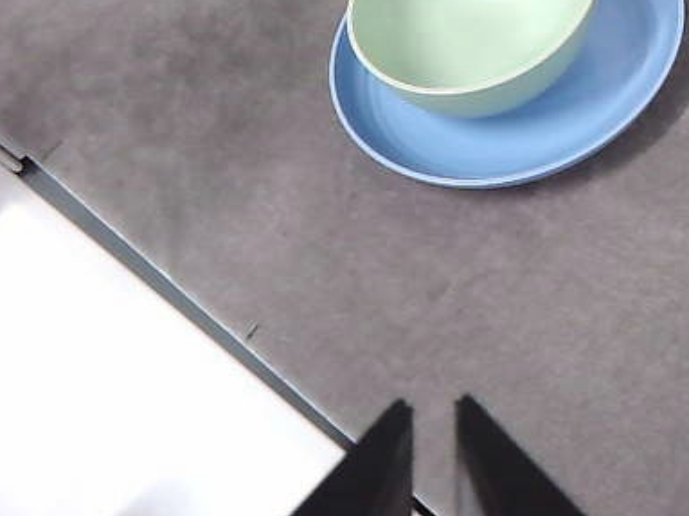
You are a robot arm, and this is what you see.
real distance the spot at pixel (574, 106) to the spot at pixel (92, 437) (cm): 31.0
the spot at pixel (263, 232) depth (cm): 47.0
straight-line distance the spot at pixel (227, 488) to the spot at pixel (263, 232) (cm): 14.1
